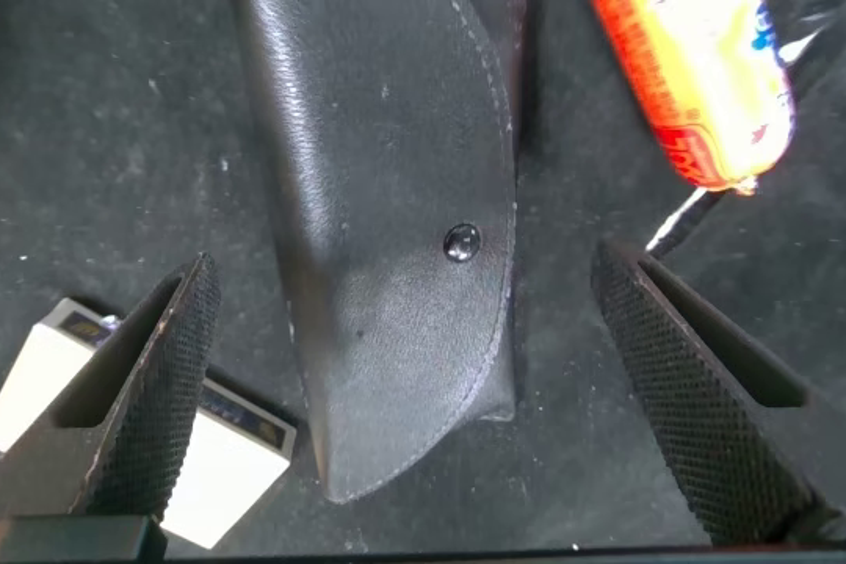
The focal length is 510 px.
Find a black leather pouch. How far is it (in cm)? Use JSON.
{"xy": [383, 235], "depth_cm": 11.8}
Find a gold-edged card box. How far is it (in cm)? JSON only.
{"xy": [25, 392], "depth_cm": 17.2}
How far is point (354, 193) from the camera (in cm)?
11.2
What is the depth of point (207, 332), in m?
0.112
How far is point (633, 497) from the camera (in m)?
0.189
